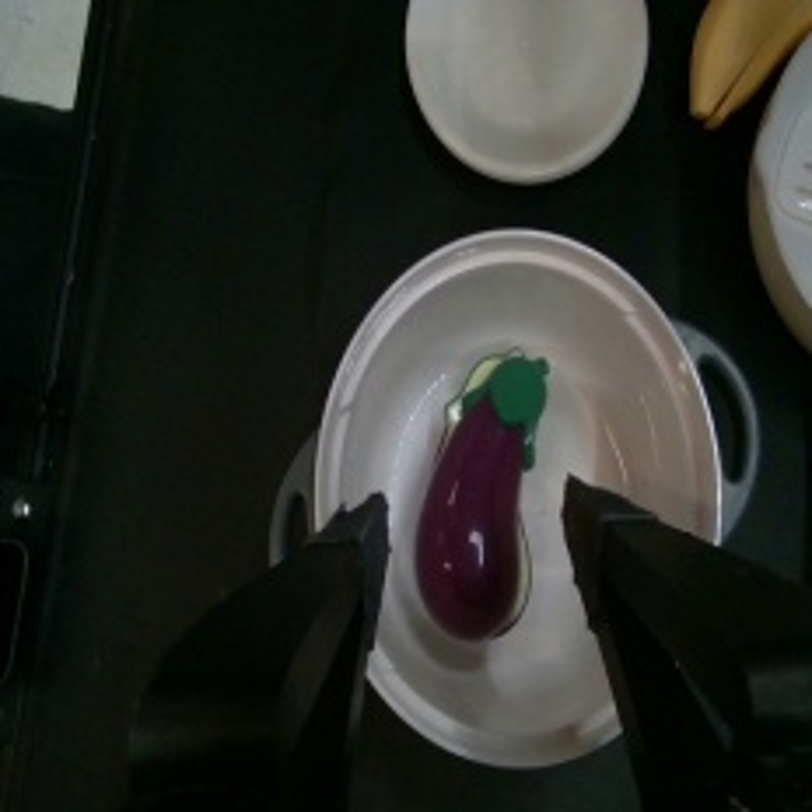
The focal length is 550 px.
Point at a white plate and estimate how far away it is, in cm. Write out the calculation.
Position in the image: (530, 71)
Edge pixels: (414, 92), (638, 92)
Span in the image = 638 - 414 = 224 px
Actual span ≈ 9.5 cm
Depth = focal length * actual span / span in the image = 550 * 9.5 / 224 = 23.3 cm
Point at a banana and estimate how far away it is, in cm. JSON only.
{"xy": [740, 54], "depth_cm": 21.5}
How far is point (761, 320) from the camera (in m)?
0.226
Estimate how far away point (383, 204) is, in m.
0.242
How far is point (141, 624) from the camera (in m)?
0.216
